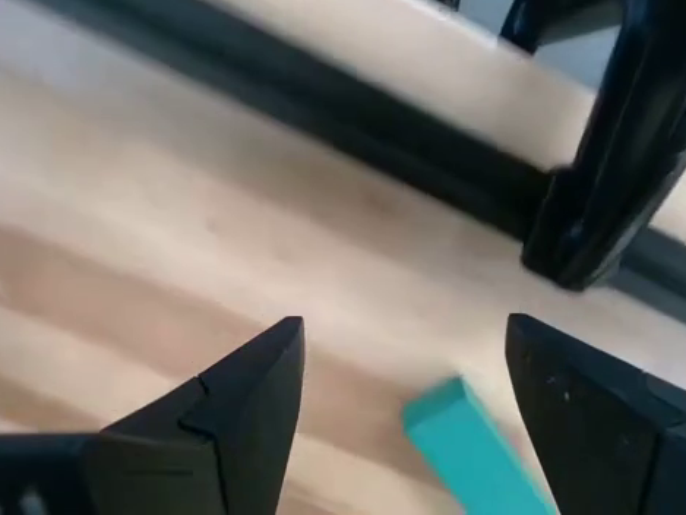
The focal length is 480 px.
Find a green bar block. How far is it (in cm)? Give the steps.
Location: (462, 436)
Endpoints: (444, 485), (506, 441)
Size in pixels = sqrt((506 - 444)^2 + (485 - 441)^2) = 76 px
Real size ≈ 2.6 cm
Distance = focal length * real size / size in pixels = 480 * 2.6 / 76 = 16.4 cm
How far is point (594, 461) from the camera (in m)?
0.072
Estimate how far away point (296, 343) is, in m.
0.094
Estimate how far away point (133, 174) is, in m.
0.141
